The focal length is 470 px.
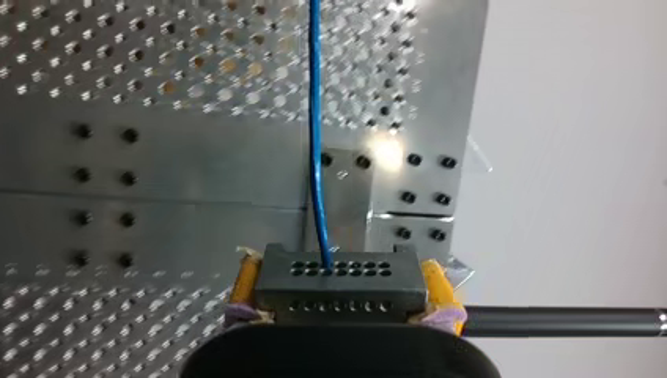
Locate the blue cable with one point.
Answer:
[315, 158]

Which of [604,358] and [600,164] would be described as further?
[604,358]

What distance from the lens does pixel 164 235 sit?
1.156 ft

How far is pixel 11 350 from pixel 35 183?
0.128 m

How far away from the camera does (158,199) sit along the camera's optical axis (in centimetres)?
34.8

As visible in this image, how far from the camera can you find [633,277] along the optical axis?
18.52 inches

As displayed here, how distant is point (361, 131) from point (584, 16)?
8.61 inches

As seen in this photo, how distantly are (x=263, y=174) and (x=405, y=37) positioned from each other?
0.148m

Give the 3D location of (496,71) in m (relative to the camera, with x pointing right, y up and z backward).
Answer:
(0.134, 0.108, -0.395)

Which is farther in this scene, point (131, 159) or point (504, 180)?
point (504, 180)

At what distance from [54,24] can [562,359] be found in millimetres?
519

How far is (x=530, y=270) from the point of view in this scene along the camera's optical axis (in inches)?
17.60

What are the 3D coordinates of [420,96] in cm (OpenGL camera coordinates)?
(6.6, 8.2, -36.7)

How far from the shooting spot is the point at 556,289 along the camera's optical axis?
459 mm

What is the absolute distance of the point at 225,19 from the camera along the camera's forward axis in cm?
33.2

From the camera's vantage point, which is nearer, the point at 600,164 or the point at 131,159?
the point at 131,159

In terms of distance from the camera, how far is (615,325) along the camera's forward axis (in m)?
0.475

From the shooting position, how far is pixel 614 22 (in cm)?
40.6

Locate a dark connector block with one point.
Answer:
(339,292)
